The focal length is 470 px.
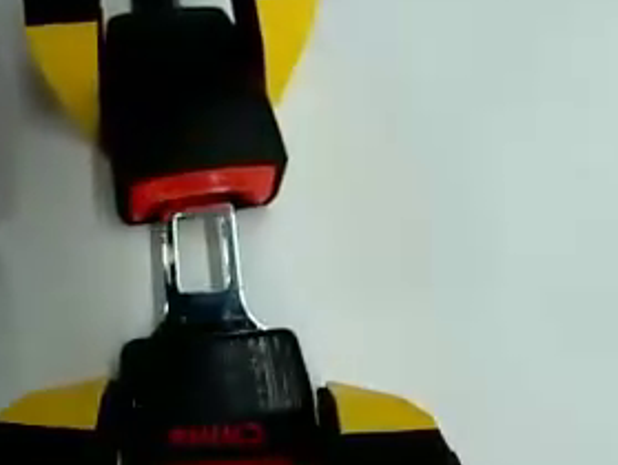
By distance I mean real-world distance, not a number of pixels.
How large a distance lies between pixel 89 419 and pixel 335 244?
101mm

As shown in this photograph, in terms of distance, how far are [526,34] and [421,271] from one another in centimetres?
16.9

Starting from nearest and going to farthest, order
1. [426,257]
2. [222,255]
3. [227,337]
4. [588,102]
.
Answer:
[227,337], [222,255], [426,257], [588,102]

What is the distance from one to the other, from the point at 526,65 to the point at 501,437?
0.601 feet

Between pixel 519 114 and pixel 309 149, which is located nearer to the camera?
pixel 309 149

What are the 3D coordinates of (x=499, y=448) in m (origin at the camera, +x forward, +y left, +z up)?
(0.155, -0.075, -0.082)

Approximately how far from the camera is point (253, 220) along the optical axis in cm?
15.7

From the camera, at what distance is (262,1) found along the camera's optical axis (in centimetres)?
12.9

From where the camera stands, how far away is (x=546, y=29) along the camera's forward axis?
0.249 m

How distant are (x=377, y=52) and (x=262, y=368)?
14.7 cm

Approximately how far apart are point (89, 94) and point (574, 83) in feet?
0.841

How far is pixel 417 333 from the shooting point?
0.161 metres

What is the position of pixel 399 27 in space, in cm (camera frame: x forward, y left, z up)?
(20.9, -4.7, 9.6)

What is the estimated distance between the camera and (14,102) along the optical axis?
145 millimetres

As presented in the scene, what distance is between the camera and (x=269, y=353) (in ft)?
0.392

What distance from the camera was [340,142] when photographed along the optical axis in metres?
0.177

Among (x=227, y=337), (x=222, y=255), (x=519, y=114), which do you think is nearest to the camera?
(x=227, y=337)

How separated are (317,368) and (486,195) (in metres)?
0.100

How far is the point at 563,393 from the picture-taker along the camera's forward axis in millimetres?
170

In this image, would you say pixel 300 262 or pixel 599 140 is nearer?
pixel 300 262

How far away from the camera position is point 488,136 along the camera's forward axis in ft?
0.657

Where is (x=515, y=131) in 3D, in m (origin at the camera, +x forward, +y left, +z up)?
(0.207, -0.100, 0.043)

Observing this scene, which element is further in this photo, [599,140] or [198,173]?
[599,140]
